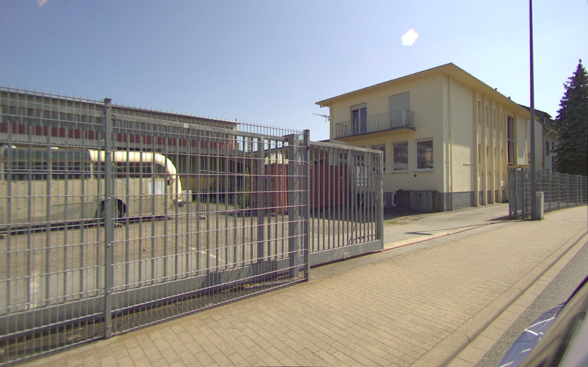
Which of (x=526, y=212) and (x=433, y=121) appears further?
(x=433, y=121)

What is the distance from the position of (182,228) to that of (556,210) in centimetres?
1821

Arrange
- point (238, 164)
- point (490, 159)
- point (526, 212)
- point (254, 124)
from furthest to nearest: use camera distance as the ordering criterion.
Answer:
point (490, 159) > point (526, 212) > point (238, 164) > point (254, 124)

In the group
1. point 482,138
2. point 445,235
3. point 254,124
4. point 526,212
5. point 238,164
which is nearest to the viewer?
point 254,124

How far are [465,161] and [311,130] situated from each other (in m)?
16.6

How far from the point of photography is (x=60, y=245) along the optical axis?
7.51 m

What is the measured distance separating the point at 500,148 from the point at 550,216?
10.6 meters

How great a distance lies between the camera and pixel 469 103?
18238 mm

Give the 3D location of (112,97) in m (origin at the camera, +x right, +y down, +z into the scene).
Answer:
(-1.59, -0.71, 2.73)

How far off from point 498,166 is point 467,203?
657cm

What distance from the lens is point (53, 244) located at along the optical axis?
7.56 m

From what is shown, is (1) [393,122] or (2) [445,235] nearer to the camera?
(2) [445,235]

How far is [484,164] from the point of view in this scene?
19890mm

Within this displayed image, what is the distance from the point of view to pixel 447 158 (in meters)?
16.1

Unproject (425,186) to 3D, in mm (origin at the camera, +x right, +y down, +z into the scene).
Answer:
(7478, 356, 16756)

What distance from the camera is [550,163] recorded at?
33.7 metres

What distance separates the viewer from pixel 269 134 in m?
4.35

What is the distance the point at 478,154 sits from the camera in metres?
18.8

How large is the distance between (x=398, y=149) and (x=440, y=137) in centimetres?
555

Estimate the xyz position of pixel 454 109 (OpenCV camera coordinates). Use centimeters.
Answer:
(914, -377, 1686)

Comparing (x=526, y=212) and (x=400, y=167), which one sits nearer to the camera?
(x=526, y=212)

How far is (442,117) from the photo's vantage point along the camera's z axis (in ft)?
52.7

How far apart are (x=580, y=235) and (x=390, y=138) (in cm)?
1085
